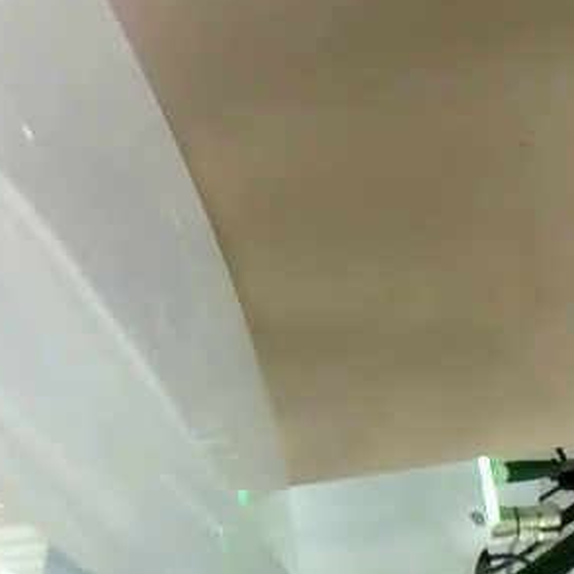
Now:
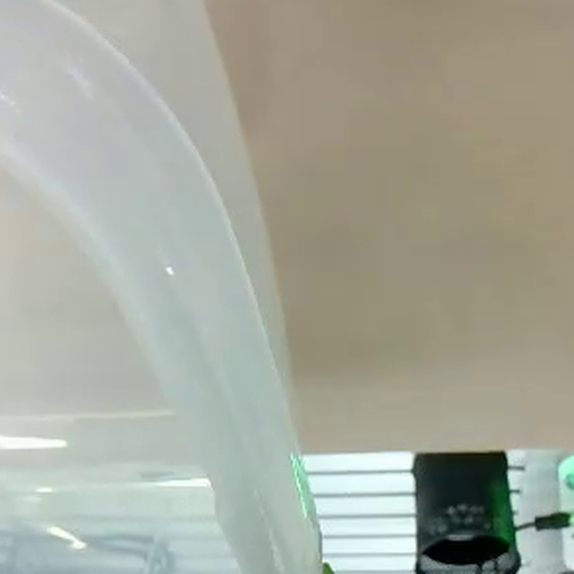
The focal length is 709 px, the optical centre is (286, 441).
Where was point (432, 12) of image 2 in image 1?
out of view
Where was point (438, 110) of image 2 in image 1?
out of view
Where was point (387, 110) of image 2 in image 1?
out of view
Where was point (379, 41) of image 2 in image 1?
out of view
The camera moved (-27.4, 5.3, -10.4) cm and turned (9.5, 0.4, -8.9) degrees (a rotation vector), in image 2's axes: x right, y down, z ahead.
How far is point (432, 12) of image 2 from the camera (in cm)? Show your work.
Match in image 1: out of view, so can't triangulate
Depth by eye ≈ 20.6 cm
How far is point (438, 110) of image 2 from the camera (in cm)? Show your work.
Match in image 1: out of view, so can't triangulate
Depth by eye ≈ 23.3 cm
